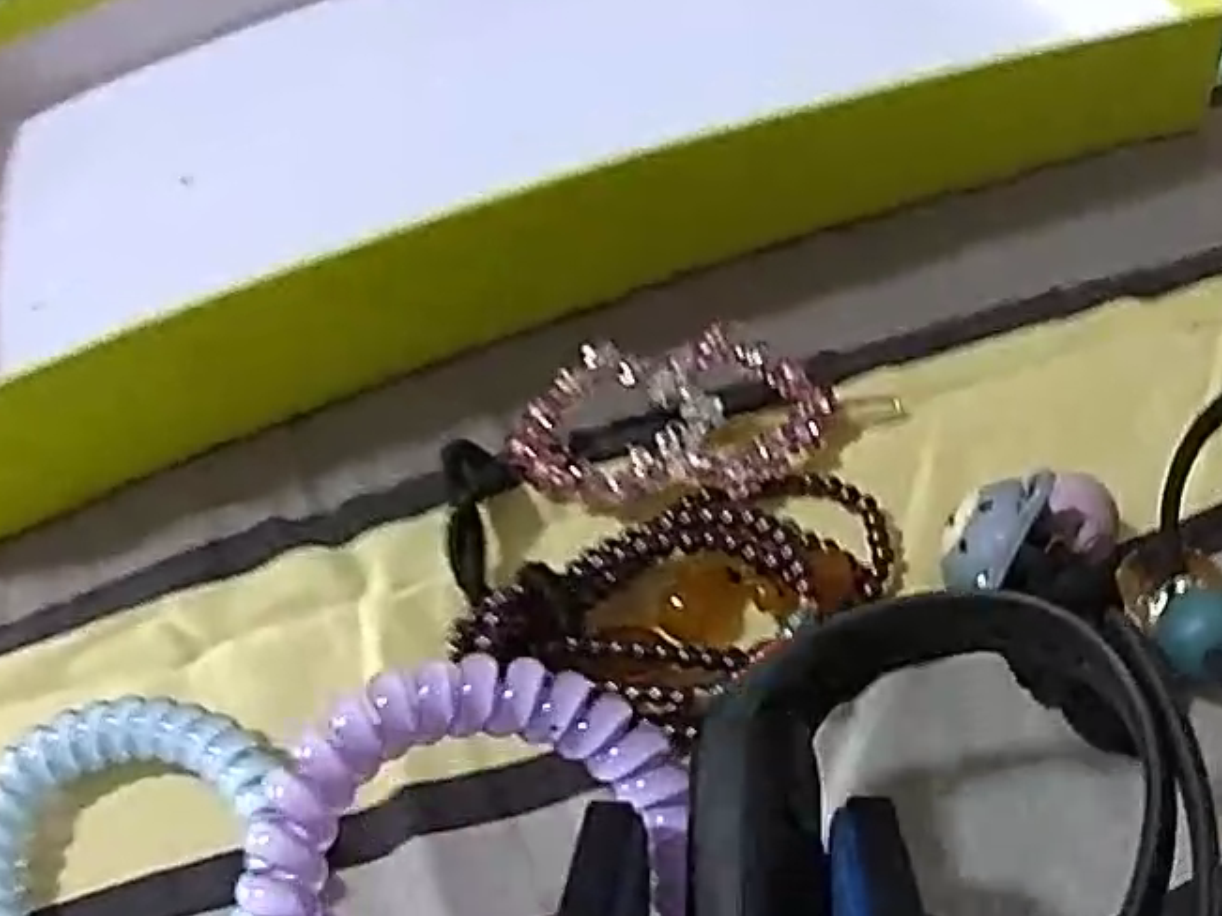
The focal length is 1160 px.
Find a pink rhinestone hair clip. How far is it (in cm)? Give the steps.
Location: (680, 460)
Endpoints: (513, 430), (834, 401)
Apparent size = √((834 - 513)² + (430 - 401)²) = 322 px
True size ≈ 5.0 cm
Distance = focal length × true size / apparent size = 1160 × 5.0 / 322 = 18.0 cm
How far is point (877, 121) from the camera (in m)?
0.191
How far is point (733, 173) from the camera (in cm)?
18.7
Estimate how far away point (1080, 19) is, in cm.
25.6
